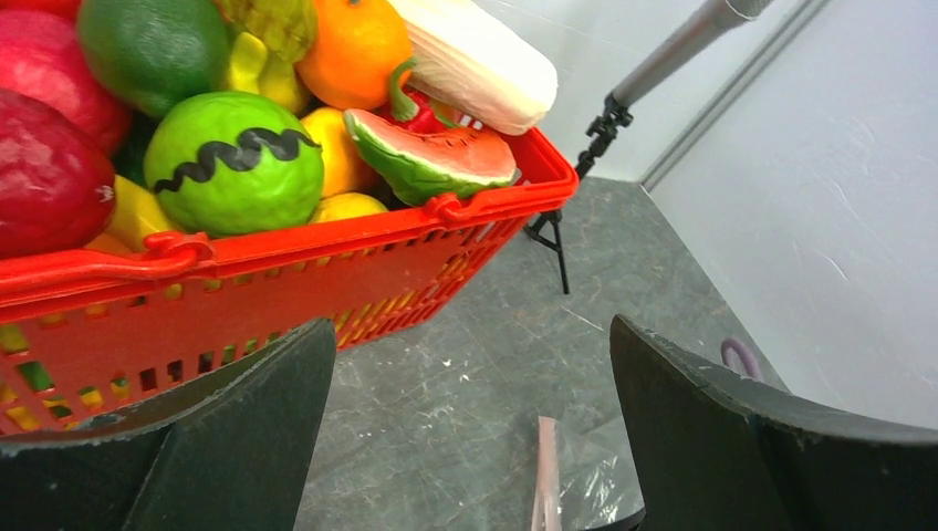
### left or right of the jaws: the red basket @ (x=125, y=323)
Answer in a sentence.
Relative to my fingers, the red basket @ (x=125, y=323) is on my left.

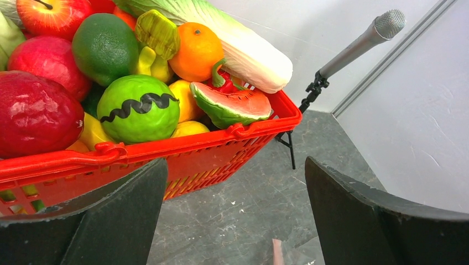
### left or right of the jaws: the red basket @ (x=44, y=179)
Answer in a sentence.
Relative to my fingers, the red basket @ (x=44, y=179) is on my left.

